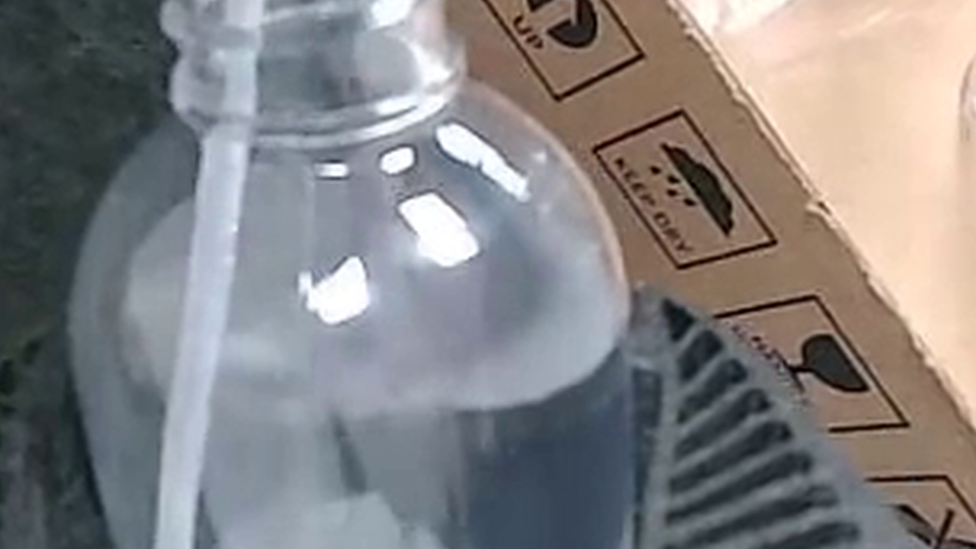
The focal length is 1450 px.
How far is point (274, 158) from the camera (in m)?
0.11
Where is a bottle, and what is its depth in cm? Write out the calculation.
Pixel: (418, 470)
Endpoints: (81, 407), (630, 407)
Size in the image = 630 - 81 = 549 px
True size ~ 4.6 cm
Distance = focal length * true size / size in the image = 1450 * 4.6 / 549 = 12.1 cm
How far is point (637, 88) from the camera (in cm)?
20.6
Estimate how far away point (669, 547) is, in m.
0.10
